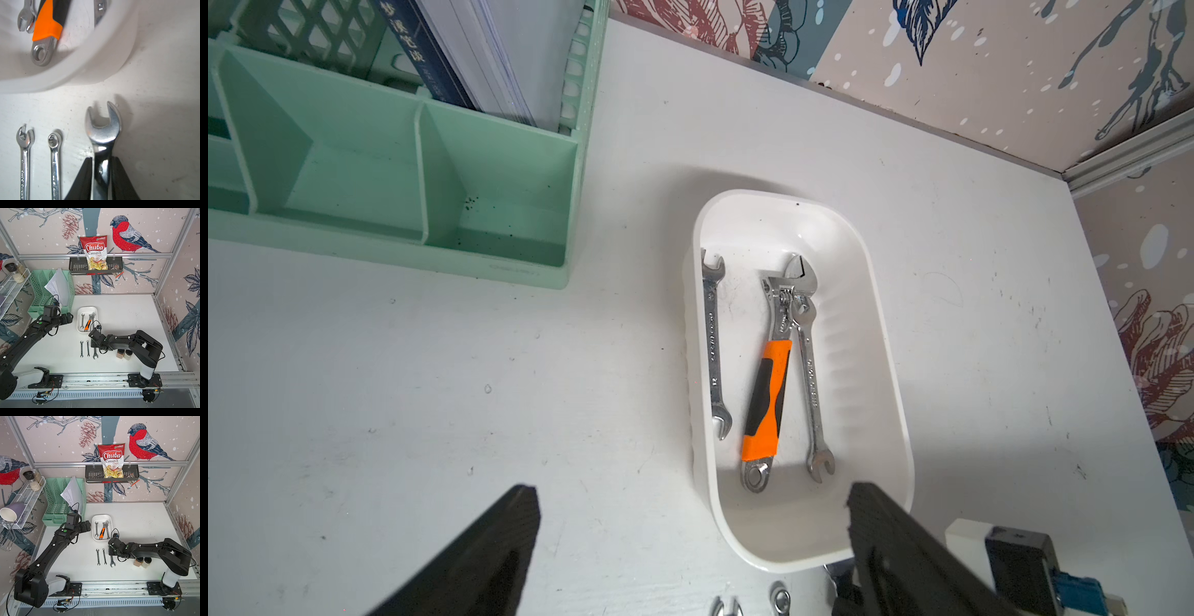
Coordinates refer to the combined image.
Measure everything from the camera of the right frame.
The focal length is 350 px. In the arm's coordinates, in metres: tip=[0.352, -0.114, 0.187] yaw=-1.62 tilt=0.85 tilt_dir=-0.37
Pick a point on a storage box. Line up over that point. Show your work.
Storage box: pixel (857, 380)
Spot straight below the gripper: (611, 453)
Error right in the picture ≈ 0.198 m
Error up in the picture ≈ 0.053 m
Picture right, in the arm's axes = (cos(yaw), sin(yaw)) = (cos(-1.62), sin(-1.62)) = (-0.049, -0.999)
Picture up, in the arm's axes = (-sin(yaw), cos(yaw)) = (0.999, -0.049)
Move = error right × picture right + error up × picture up = 0.198 × (-0.049, -0.999) + 0.053 × (0.999, -0.049) = (0.043, -0.200) m
Target = tip + move = (0.352, -0.114) + (0.043, -0.200) = (0.395, -0.314) m
Distance to move = √(0.043² + (-0.200)²) = 0.205 m
Lined up already (within 0.02 m)? 0.205 ≥ 0.02, so no
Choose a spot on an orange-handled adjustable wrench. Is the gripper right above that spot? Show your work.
Orange-handled adjustable wrench: pixel (765, 395)
Spot straight below the gripper: (611, 453)
Error right in the picture ≈ 0.123 m
Error up in the picture ≈ 0.041 m
Picture right, in the arm's axes = (cos(yaw), sin(yaw)) = (cos(-1.62), sin(-1.62)) = (-0.049, -0.999)
Picture up, in the arm's axes = (-sin(yaw), cos(yaw)) = (0.999, -0.049)
Move = error right × picture right + error up × picture up = 0.123 × (-0.049, -0.999) + 0.041 × (0.999, -0.049) = (0.035, -0.125) m
Target = tip + move = (0.352, -0.114) + (0.035, -0.125) = (0.387, -0.239) m
Distance to move = √(0.035² + (-0.125)²) = 0.130 m
Lined up (within 0.02 m)? 0.130 ≥ 0.02, so no
